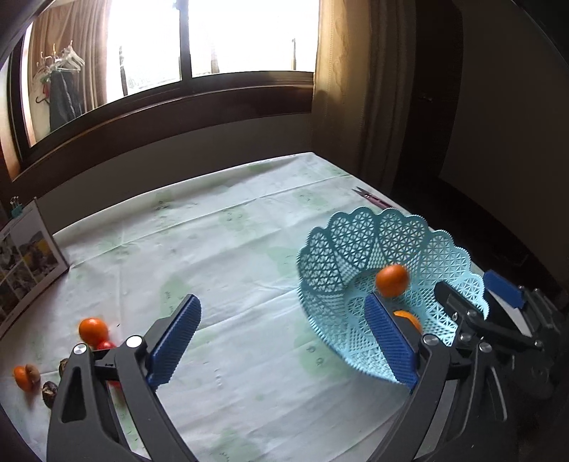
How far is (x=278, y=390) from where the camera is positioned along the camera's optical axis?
156mm

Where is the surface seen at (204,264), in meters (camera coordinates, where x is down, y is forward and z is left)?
(0.037, 0.266, 0.099)

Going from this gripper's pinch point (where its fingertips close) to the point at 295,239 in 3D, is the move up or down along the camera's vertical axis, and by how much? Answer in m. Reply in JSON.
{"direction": "up", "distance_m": 0.028}

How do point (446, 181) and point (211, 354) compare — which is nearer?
point (211, 354)

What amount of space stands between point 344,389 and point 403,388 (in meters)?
0.06

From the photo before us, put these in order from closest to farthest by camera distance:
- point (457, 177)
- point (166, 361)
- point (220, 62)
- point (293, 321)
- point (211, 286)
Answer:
point (166, 361)
point (293, 321)
point (211, 286)
point (220, 62)
point (457, 177)

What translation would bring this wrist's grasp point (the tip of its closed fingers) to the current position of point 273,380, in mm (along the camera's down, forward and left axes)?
(94, 33, 8)

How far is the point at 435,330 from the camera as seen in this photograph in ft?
0.58

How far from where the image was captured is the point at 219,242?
29.6 cm

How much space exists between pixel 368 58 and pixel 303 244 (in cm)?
68.2

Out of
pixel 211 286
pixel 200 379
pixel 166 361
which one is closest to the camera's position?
pixel 166 361

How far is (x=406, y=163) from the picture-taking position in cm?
133.9

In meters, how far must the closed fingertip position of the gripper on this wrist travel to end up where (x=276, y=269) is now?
0.13

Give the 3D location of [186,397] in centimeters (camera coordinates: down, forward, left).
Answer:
(14.7, 14.3, 8.6)

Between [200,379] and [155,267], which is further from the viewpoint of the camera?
[155,267]

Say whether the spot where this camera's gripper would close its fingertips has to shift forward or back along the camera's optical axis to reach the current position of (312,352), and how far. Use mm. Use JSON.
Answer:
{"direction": "forward", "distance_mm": 54}

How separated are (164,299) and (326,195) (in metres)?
0.31

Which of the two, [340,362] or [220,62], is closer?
[340,362]

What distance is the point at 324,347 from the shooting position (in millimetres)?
187

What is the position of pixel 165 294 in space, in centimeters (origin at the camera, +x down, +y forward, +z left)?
(7.1, 22.9, 14.0)

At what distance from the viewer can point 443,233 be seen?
22.2cm

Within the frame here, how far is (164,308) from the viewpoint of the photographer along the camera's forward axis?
21.4 centimetres

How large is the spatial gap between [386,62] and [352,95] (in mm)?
226

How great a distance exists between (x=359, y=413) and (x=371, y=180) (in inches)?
37.33

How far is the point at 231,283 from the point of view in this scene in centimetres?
24.5

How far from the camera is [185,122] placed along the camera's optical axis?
56.0 cm

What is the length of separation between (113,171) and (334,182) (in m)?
0.63
